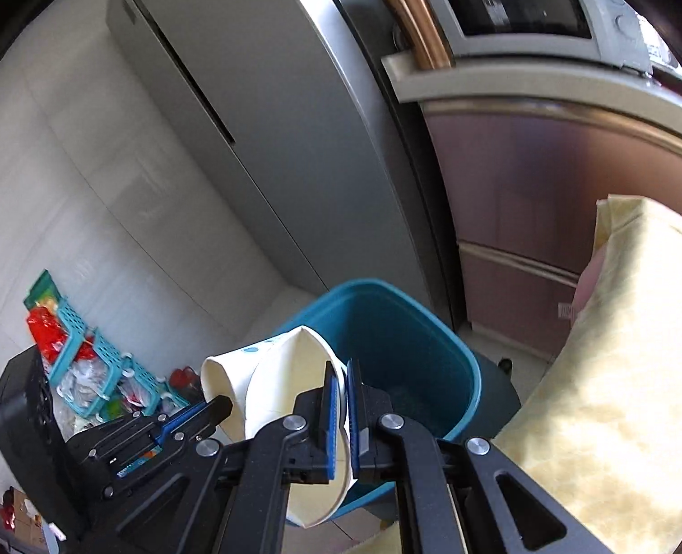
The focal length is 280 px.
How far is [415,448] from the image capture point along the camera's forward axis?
0.200 feet

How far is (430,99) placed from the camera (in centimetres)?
37.5

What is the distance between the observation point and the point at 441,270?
0.665 metres

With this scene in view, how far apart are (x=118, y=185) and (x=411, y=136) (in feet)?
3.608

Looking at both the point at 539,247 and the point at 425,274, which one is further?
the point at 425,274

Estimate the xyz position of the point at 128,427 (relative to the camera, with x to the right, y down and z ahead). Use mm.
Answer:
(-143, 96, 124)

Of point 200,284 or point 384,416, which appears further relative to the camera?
point 200,284

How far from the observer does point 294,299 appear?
1394mm

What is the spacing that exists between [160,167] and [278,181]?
65.1 cm

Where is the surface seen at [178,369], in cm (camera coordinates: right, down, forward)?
(-79.4, 43.4, 112.3)

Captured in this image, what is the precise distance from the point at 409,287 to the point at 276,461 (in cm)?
66.9

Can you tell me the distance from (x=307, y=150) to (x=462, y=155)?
30.8cm

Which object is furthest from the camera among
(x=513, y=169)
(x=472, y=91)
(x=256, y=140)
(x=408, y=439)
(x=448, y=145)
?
(x=256, y=140)

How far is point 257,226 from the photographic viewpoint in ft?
3.673

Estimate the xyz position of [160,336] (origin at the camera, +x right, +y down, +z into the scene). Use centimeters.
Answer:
(-85.5, 26.1, 108.4)

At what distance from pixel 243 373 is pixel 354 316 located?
0.195 meters

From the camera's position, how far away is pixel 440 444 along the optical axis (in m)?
0.068

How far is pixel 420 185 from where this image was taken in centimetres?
51.8

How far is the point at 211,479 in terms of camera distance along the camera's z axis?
5.0 cm

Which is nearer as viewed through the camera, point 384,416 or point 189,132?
point 384,416

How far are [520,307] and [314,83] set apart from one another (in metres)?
0.648

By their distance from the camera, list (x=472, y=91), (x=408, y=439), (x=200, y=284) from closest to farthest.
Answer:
(x=408, y=439) < (x=472, y=91) < (x=200, y=284)

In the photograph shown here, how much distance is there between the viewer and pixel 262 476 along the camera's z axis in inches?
2.01
